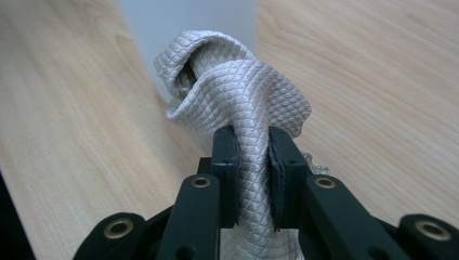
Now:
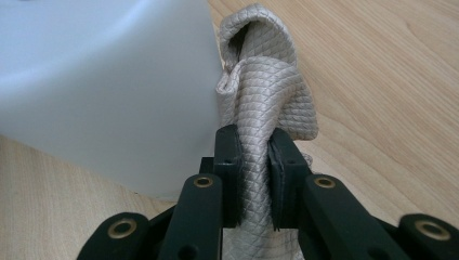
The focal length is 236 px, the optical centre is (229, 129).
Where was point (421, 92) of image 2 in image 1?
[348, 13]
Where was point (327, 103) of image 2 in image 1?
[287, 24]
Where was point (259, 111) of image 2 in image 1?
moved
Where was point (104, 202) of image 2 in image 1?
[121, 102]
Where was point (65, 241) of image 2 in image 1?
[91, 133]
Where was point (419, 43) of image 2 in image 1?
out of view
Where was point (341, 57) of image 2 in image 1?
out of view
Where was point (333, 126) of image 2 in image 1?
[293, 36]
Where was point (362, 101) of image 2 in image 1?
[310, 21]
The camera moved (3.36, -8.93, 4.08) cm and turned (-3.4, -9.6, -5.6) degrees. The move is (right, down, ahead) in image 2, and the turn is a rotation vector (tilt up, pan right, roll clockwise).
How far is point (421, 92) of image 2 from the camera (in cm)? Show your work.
In image 1: (348, 13)
Lens distortion: small
With the camera's turn undone = (348, 13) rotated by (3.4, 9.6, 5.6) degrees = (422, -3)
Parallax in y = -3 − 92 = -95 px
Pixels from centre = -3 − 129 = -132 px
Depth = (focal length × move down − pixels from centre × move ahead) / parallax = (236 × (-8.93) − (-132) × 4.08) / (-95) = (-2107.48 − (-538.56)) / (-95) = -1568.92 / (-95) = 16.5 cm
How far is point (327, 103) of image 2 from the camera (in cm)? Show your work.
In image 1: (287, 24)
Lens distortion: small
With the camera's turn undone = (287, 24) rotated by (3.4, 9.6, 5.6) degrees = (346, 8)
Parallax in y = 8 − 103 = -95 px
Pixels from centre = 8 − 129 = -121 px
Depth = (focal length × move down − pixels from centre × move ahead) / parallax = (236 × (-8.93) − (-121) × 4.08) / (-95) = (-2107.48 − (-493.68)) / (-95) = -1613.8 / (-95) = 17.0 cm
